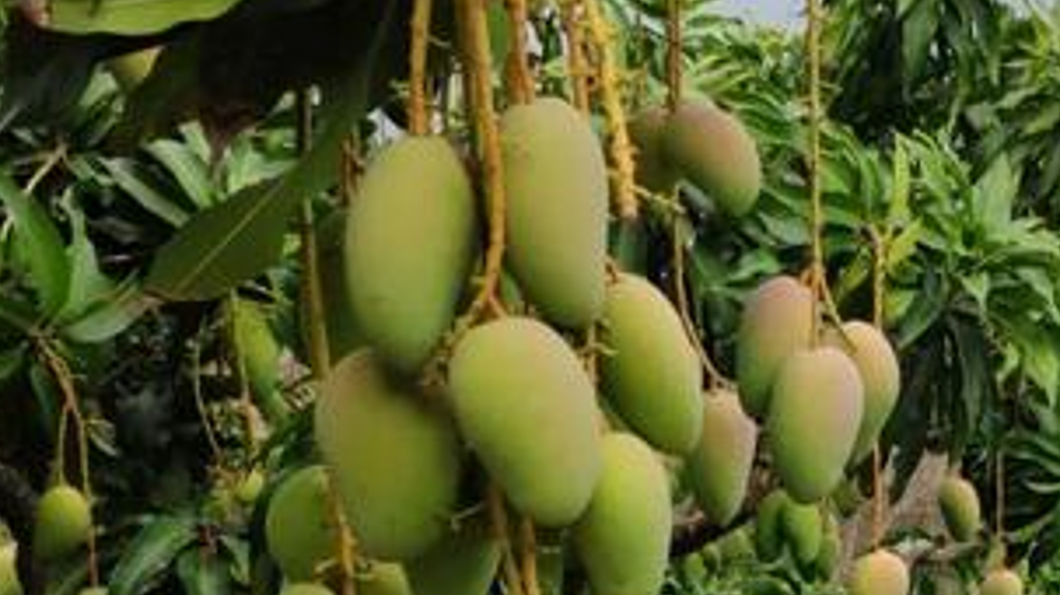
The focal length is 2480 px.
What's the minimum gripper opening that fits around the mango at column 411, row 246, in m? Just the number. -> 0.054
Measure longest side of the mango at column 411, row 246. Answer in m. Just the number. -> 0.098
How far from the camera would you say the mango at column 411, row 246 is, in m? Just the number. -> 1.033
